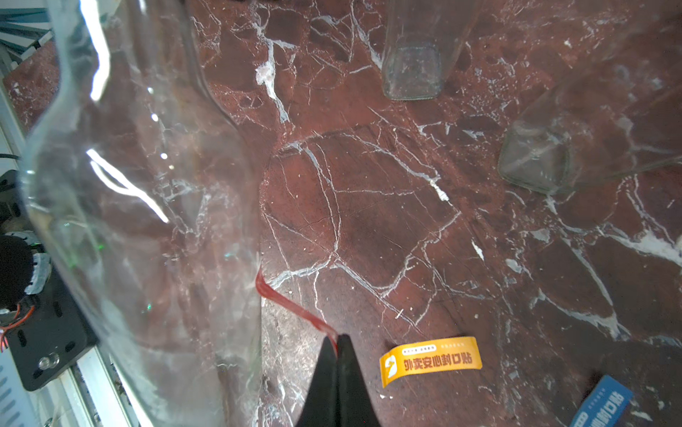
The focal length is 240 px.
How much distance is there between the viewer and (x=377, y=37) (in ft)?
0.77

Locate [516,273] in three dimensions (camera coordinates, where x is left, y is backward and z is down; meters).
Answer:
(-0.143, -0.189, 0.046)

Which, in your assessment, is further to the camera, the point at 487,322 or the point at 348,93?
the point at 348,93

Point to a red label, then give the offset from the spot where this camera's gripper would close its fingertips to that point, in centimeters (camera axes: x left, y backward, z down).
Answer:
(291, 305), offset (3.8, -11.1, 2.5)

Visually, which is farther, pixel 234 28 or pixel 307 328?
pixel 234 28

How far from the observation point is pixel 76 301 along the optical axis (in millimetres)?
229

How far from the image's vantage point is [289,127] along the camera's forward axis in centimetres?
23.1

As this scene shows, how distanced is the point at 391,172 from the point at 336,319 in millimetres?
127

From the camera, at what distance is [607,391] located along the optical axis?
0.17 meters

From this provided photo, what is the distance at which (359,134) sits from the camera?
0.22 metres

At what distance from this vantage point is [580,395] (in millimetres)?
172

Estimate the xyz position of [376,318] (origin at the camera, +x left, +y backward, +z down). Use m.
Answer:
(-0.034, -0.196, 0.082)

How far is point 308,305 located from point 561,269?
20.1 centimetres

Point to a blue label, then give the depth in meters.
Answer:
(601, 405), 0.168 meters

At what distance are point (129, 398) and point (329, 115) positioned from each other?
0.976ft

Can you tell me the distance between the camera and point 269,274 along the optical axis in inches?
8.37

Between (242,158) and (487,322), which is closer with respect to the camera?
(487,322)

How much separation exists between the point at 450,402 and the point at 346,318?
0.10 m

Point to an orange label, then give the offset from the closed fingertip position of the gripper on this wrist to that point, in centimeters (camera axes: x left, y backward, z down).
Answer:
(430, 360), offset (-7.4, -9.1, 5.8)

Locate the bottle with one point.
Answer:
(147, 221)

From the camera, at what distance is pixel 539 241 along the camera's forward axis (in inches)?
7.48
